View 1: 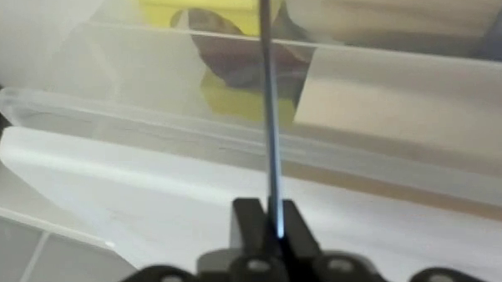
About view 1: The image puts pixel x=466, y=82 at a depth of ten inches.
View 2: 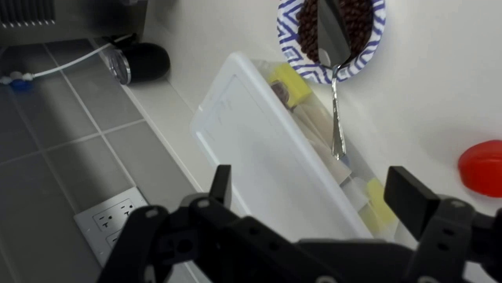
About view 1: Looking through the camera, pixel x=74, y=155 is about ten inches away.
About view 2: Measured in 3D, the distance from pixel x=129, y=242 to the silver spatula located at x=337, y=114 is fifteen inches.
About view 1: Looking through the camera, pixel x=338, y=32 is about twelve inches away.
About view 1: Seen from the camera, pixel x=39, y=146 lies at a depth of ten inches.
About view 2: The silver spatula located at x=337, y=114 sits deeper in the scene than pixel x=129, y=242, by thirteen inches.
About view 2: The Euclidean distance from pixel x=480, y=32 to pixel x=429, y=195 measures ten inches.
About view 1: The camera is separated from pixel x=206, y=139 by eight inches.
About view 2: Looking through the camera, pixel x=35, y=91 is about twenty-four inches away.
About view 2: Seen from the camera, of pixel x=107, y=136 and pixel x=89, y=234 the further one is pixel x=107, y=136.
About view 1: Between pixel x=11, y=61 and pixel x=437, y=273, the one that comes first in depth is pixel x=437, y=273.
